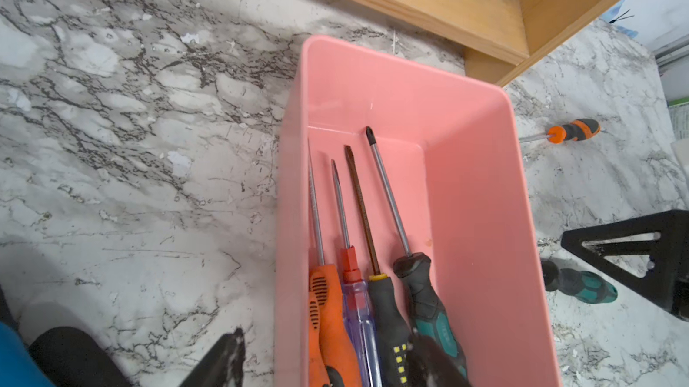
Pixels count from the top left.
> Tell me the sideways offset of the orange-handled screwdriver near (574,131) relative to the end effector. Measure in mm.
right by 304 millimeters
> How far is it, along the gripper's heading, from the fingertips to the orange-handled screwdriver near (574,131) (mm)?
279 millimeters
